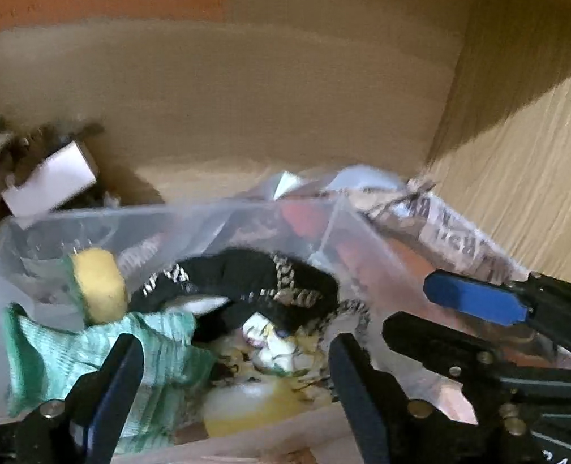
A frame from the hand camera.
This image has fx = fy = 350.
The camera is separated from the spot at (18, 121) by 22.5 cm.
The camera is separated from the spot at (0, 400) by 10.4 cm.
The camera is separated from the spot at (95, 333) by 13.7 cm.
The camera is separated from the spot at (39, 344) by 12.1 cm.
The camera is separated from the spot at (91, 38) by 22.0 cm.
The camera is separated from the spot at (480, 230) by 40.6 cm.
